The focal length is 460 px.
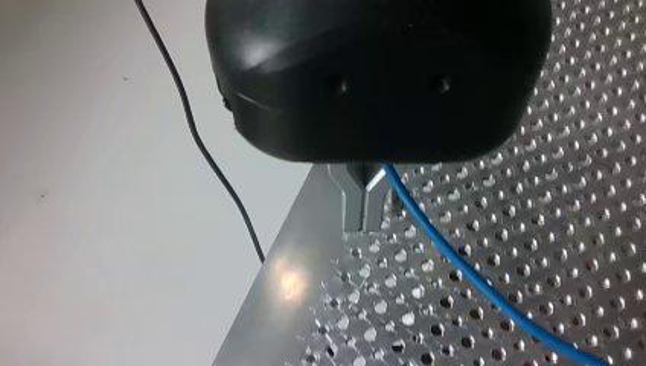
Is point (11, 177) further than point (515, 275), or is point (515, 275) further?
point (11, 177)

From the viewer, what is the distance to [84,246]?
1134mm

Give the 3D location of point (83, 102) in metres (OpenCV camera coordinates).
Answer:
(-0.698, -0.269, 1.324)

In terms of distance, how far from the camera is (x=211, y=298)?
1026mm

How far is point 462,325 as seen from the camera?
0.308 meters

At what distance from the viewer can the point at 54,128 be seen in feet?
4.266

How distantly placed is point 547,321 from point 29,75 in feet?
5.187

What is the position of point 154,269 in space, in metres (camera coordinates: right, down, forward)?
(-0.403, 0.166, 1.078)

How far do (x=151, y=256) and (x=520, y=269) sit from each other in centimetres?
95.0

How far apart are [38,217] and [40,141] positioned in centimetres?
23.8

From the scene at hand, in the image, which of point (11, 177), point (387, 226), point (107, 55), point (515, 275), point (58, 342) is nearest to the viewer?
point (515, 275)

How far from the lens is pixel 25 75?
4.606ft

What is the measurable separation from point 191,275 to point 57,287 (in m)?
0.336

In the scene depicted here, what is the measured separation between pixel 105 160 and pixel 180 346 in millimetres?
548

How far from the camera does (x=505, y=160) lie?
1.162 ft

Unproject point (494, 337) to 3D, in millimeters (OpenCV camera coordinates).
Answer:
(108, 91, 303)

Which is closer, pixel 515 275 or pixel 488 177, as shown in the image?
pixel 515 275

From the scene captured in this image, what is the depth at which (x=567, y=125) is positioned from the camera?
360 mm

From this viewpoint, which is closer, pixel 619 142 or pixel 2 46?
pixel 619 142

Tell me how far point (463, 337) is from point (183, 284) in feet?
2.817

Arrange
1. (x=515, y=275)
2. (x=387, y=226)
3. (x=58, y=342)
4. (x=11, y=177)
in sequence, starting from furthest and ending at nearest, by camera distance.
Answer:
(x=11, y=177) > (x=58, y=342) > (x=387, y=226) > (x=515, y=275)

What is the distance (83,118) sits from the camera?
1.300 m

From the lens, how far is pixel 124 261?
110.0 cm
